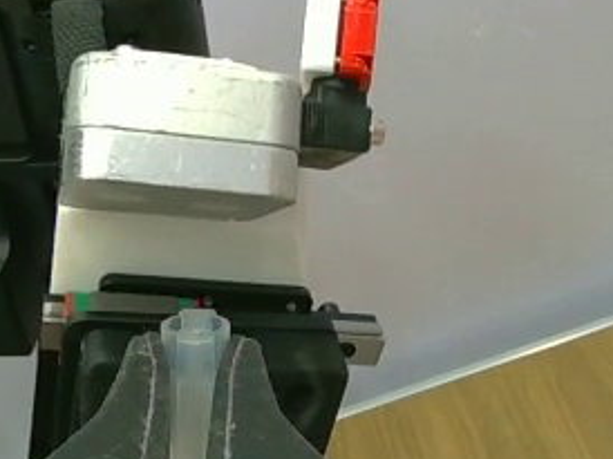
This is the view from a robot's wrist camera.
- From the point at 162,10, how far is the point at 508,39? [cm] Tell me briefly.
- The Euclidean distance from the point at 162,10 to the point at 508,39 measures 44.1 cm.
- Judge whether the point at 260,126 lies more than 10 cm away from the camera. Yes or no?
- yes
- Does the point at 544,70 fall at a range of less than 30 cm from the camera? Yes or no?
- no
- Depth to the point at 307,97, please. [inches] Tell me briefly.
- The depth of the point at 307,97 is 7.0 in.
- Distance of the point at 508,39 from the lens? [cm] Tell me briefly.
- Seen from the camera, the point at 508,39 lies at a depth of 62.1 cm.
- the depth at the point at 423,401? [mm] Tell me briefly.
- The distance from the camera to the point at 423,401 is 708 mm.
